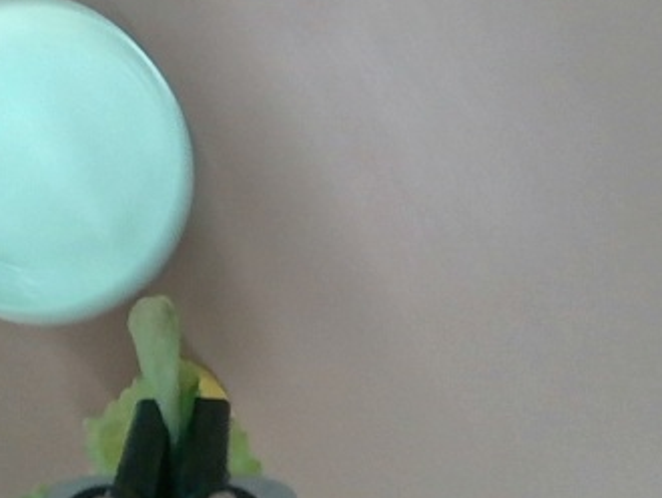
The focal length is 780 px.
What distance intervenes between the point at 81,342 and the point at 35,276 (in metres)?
0.056

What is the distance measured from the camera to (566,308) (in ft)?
1.692

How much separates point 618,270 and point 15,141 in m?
0.389

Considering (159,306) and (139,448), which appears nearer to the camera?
(139,448)

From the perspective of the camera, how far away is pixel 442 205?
0.499 meters

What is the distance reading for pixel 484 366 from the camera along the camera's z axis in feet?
1.713

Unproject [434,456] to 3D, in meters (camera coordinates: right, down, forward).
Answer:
(0.066, 0.134, 0.534)

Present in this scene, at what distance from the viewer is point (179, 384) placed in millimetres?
167

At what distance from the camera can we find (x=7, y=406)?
519 millimetres

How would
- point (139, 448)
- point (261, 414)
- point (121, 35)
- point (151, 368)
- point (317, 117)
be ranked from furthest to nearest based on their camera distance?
point (261, 414), point (317, 117), point (121, 35), point (151, 368), point (139, 448)

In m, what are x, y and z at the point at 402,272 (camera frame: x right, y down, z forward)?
(0.044, 0.014, 0.507)

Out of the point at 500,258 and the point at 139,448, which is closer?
the point at 139,448

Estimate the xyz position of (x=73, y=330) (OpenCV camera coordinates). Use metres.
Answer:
(-0.172, 0.055, 0.509)

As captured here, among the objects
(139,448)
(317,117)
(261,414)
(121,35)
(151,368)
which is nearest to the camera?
(139,448)

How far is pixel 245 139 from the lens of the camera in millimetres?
486

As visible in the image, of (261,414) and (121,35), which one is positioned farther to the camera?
(261,414)

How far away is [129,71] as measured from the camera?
0.460 m

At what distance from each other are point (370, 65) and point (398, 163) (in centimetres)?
6.4

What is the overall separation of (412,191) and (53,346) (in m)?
0.258

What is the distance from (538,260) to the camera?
1.668 feet

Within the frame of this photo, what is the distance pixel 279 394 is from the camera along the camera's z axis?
1.713 ft

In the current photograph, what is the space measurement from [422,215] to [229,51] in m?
0.159

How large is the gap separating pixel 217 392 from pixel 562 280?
23.0cm
